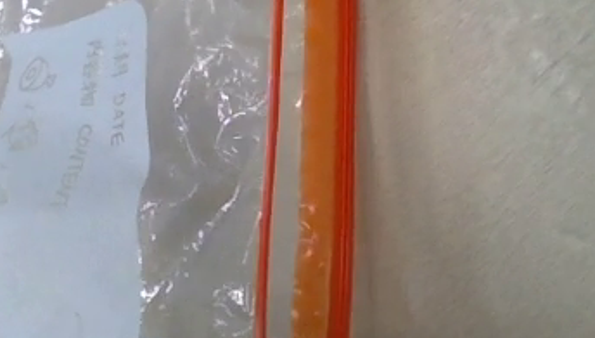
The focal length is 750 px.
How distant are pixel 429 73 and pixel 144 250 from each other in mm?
91

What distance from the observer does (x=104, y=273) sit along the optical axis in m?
0.212

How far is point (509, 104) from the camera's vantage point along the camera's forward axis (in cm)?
16.1

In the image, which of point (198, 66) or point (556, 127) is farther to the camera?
point (198, 66)

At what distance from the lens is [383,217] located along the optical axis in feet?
0.572

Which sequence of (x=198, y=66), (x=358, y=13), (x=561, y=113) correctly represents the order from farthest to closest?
(x=198, y=66), (x=358, y=13), (x=561, y=113)

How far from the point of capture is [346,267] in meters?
0.175

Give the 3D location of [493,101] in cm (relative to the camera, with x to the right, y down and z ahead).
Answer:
(4.1, -1.4, 16.3)

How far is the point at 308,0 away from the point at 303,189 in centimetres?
4.6

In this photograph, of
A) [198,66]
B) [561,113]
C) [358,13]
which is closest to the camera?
[561,113]

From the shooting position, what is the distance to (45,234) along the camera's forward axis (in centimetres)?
22.6

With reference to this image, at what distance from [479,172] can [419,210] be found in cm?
1.6

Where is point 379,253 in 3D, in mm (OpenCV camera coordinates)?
(18, 19, 174)

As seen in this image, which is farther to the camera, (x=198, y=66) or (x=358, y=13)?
(x=198, y=66)

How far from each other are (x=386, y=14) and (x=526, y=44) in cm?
3.4

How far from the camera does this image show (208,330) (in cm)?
19.3

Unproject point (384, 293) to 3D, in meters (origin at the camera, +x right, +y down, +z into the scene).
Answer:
(0.019, 0.028, 0.172)

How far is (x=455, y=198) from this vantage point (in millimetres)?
165

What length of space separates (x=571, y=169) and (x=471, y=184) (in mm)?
20

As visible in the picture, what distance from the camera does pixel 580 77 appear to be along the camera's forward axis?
154mm

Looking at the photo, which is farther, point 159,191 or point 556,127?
point 159,191

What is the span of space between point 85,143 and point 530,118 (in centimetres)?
13.0

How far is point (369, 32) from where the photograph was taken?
0.182 metres
